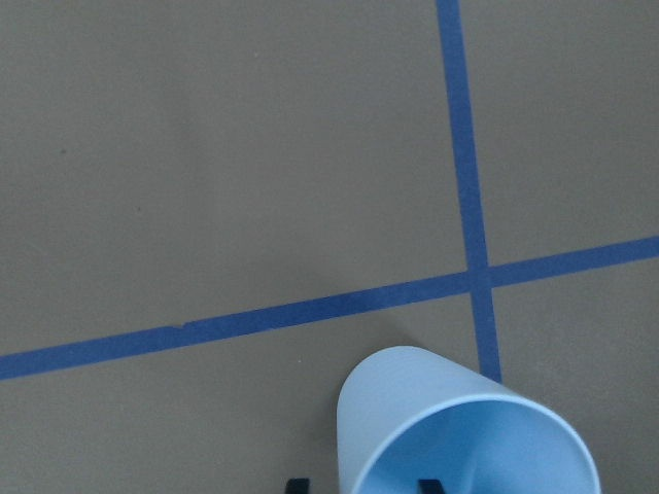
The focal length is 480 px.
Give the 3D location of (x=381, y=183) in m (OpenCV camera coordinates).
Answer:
(0.023, -0.029, 0.210)

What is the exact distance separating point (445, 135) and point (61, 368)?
0.633ft

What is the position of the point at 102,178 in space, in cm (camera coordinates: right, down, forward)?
(-9.3, -2.9, 19.5)

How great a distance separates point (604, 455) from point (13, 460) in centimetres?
27.6

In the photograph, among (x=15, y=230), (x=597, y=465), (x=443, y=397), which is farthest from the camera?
(x=597, y=465)

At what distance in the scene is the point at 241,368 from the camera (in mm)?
211

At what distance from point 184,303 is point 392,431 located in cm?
10.2

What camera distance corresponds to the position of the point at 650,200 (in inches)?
8.97

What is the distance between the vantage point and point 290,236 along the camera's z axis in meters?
0.207

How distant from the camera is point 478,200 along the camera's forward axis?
0.217 meters

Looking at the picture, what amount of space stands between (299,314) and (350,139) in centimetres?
8.0

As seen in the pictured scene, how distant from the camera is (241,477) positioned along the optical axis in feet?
0.709

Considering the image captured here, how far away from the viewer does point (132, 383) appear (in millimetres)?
205

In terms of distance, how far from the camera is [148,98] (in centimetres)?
19.4

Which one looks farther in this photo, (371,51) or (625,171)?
(625,171)

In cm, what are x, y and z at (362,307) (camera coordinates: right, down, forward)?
(1.5, 2.6, 21.5)

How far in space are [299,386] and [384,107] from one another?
129 millimetres

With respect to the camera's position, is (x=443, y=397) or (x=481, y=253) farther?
(x=481, y=253)

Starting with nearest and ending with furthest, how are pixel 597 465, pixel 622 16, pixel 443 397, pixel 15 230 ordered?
pixel 443 397
pixel 15 230
pixel 622 16
pixel 597 465

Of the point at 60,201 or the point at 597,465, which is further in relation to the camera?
the point at 597,465

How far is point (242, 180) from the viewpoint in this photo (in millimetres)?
202

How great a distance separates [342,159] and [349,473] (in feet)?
0.406

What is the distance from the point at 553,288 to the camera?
0.741ft
